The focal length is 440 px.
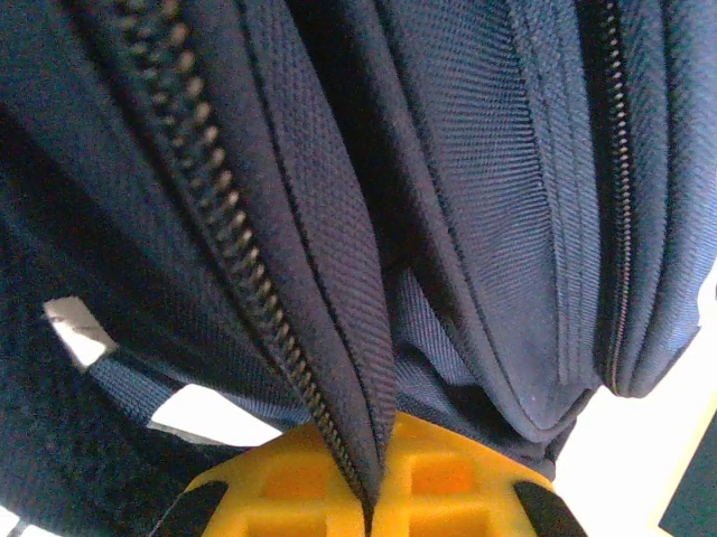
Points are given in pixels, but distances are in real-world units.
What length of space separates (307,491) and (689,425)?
0.822m

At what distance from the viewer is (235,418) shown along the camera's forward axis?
0.160 m

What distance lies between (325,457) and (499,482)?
0.027 meters

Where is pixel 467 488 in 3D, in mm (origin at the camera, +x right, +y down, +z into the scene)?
(17, 32, 65)

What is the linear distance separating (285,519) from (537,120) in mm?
82

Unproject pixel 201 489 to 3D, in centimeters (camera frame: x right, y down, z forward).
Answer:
(-2.2, 3.0, 6.1)

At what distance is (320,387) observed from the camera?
0.203ft

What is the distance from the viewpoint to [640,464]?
666 millimetres

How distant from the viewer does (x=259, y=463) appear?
0.068 m

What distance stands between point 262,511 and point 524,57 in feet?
0.282

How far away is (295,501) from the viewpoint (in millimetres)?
59

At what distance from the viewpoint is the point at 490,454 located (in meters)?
0.071

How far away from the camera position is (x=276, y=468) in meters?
0.069

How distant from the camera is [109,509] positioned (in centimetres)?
8.0

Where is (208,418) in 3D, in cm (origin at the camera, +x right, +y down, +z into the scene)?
(-5.1, 5.1, 15.2)

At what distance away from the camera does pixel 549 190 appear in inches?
3.76

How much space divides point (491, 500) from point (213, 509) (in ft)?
0.121
